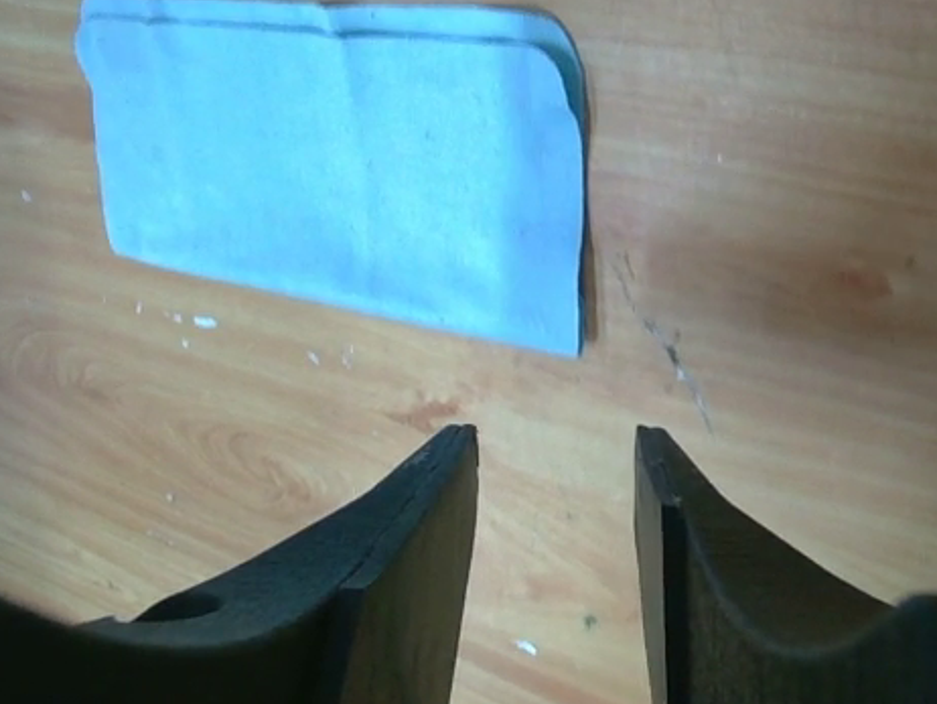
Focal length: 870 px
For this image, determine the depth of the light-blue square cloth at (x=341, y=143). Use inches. 7.5
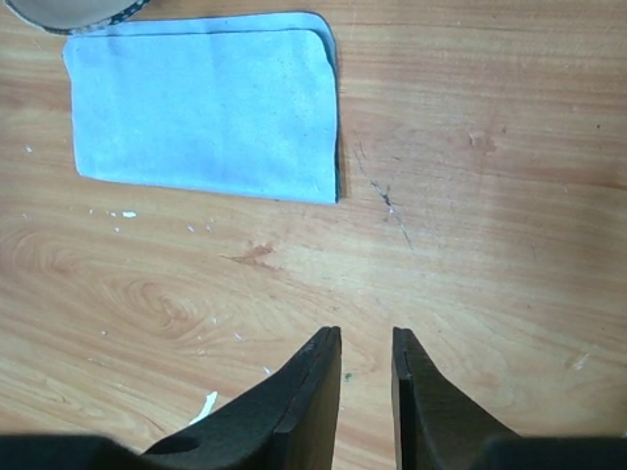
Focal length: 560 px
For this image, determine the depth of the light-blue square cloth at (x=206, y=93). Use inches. 9.0
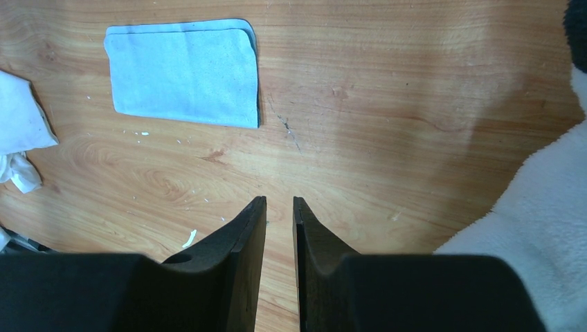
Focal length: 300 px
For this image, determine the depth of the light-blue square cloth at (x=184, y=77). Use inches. 8.5
